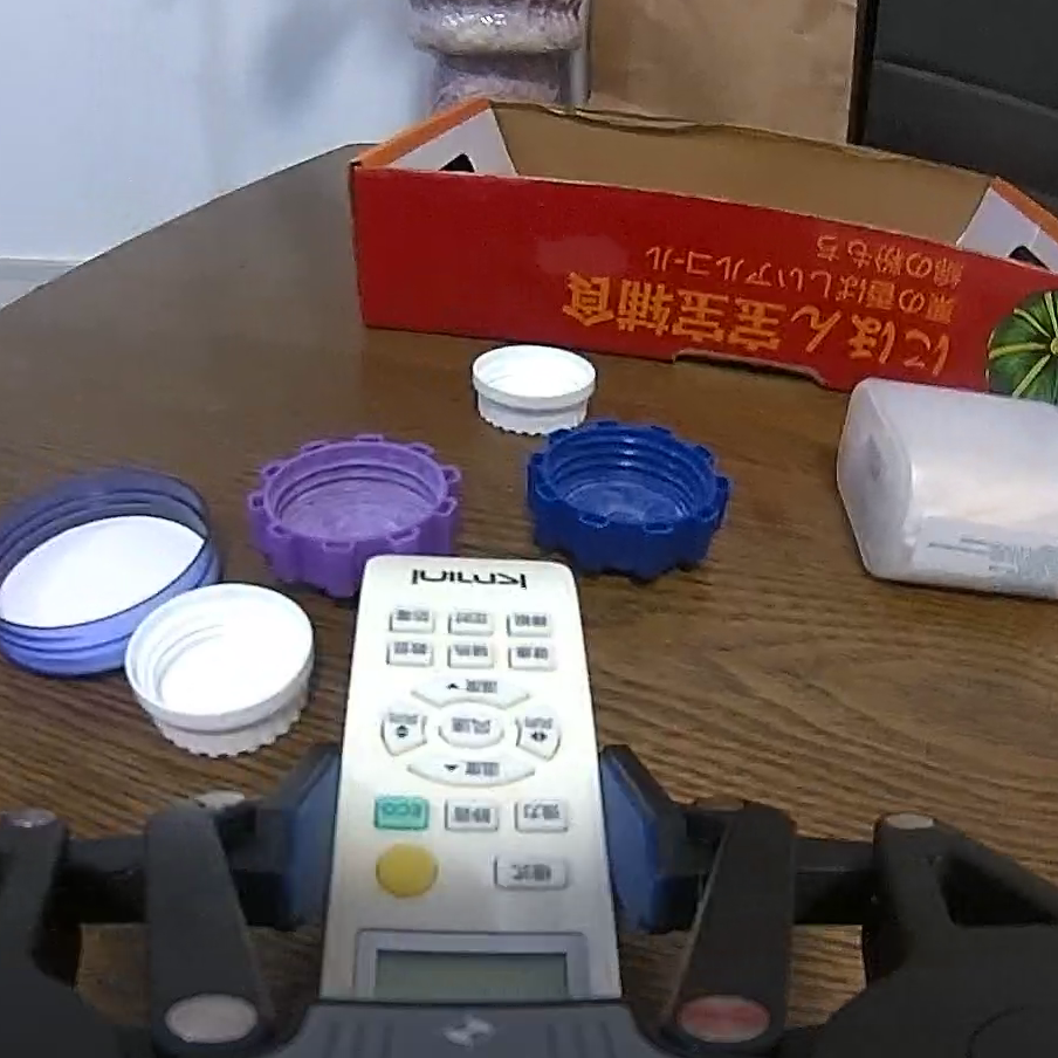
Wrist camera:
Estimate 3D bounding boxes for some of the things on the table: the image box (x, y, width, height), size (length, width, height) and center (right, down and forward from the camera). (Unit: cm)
white plastic cap: [125, 584, 189, 173]; [3.9, 3.8, 1.6]; [-6.5, 3.2, 17.7] cm

